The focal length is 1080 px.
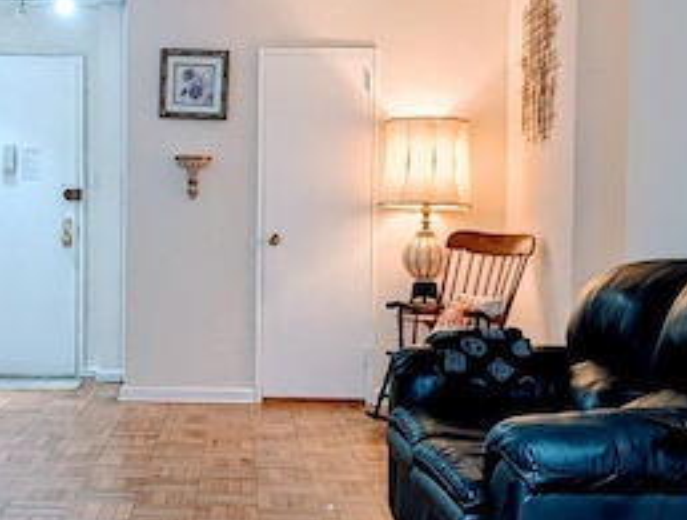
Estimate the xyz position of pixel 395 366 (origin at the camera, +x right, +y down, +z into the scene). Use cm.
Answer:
(16, 35, 360)

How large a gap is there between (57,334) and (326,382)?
1845 mm

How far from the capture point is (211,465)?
14.9 feet

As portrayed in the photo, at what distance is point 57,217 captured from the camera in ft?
22.1

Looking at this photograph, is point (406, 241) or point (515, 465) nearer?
point (515, 465)

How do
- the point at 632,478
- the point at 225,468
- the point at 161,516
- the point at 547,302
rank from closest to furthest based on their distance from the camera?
the point at 632,478
the point at 161,516
the point at 225,468
the point at 547,302

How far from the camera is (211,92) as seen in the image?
6.04 m

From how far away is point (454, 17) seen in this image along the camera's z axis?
244 inches

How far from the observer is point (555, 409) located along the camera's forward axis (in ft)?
11.3

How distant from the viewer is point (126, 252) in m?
6.01

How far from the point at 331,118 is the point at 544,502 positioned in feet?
13.1

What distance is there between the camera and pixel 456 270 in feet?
19.3

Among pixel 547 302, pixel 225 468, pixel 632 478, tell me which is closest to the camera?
pixel 632 478

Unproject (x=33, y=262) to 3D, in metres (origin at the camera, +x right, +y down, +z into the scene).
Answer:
(-1.97, 0.02, 6.72)

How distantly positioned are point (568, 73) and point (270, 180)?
1761 millimetres

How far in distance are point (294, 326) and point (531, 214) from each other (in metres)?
1.42

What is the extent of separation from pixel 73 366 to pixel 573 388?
4.19m

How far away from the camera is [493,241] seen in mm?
5574

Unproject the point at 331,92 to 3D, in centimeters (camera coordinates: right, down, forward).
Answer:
(-8, -94, 610)

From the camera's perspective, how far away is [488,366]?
11.4 ft

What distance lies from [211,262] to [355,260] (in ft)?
2.65

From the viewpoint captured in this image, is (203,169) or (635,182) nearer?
(635,182)
